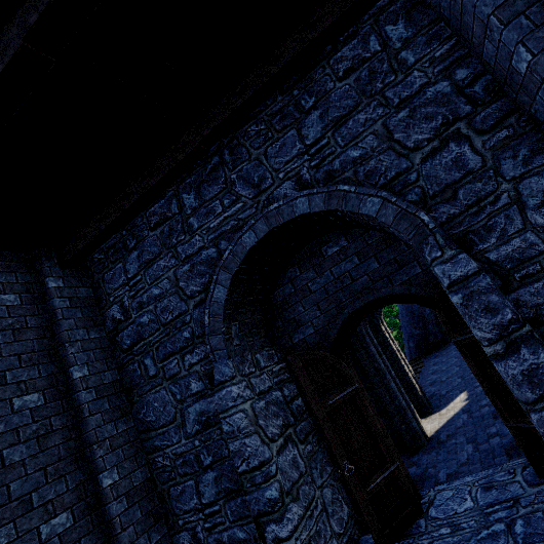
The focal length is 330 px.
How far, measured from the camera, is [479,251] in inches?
125

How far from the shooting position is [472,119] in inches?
128

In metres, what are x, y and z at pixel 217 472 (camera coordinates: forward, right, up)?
(4.58, -0.71, -2.66)

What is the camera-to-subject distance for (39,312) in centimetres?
530

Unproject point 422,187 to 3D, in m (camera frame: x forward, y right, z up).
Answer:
(3.47, 1.67, 0.94)

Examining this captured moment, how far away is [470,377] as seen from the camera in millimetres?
9083

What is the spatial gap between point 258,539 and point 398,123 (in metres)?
5.31

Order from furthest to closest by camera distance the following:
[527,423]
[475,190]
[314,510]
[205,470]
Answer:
[205,470]
[314,510]
[527,423]
[475,190]

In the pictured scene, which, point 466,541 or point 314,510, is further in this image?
point 314,510

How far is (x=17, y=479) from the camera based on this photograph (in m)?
4.14

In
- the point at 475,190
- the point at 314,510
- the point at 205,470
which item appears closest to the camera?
the point at 475,190

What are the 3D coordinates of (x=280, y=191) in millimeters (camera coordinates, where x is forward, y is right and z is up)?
(4307, 131, 1081)

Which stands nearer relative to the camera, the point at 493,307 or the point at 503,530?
the point at 493,307

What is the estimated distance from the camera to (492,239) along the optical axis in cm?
314

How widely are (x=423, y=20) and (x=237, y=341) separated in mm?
4647

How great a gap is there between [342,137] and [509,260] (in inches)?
90.7

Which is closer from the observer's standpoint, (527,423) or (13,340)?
(527,423)

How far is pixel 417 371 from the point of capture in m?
13.7

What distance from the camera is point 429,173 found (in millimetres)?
3438

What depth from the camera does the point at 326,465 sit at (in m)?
5.01

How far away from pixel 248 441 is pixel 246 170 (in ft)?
11.5

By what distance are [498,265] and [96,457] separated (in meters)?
5.48

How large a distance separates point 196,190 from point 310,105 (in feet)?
6.76
